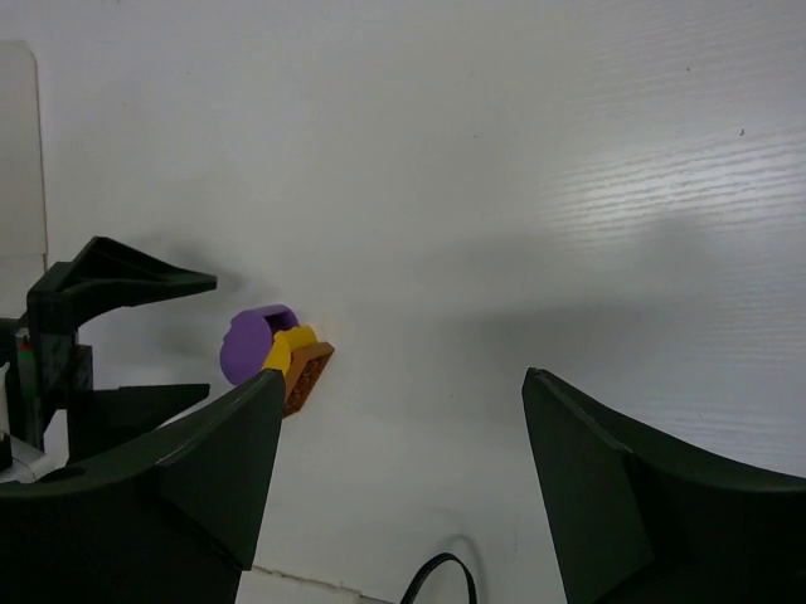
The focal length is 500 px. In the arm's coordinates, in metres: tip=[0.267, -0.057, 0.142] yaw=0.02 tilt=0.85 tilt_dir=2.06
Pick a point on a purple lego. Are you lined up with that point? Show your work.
Purple lego: pixel (253, 327)
Where the gripper would land, going straight down: (530, 315)
Offset right in the picture ≈ -0.184 m
Offset up in the picture ≈ -0.015 m
Picture right, in the arm's axes = (cos(yaw), sin(yaw)) = (cos(0.02), sin(0.02)) = (1.000, 0.020)
Picture up, in the arm's axes = (-sin(yaw), cos(yaw)) = (-0.020, 1.000)
Move = offset right * picture right + offset up * picture up = -0.184 * (1.000, 0.020) + (-0.015) * (-0.020, 1.000) = (-0.184, -0.019) m
Target = tip + move = (0.267, -0.057) + (-0.184, -0.019) = (0.083, -0.076) m
Distance to move = sqrt((-0.184)^2 + (-0.019)^2) = 0.185 m
Lined up (within 0.02 m)? 0.185 >= 0.02, so no
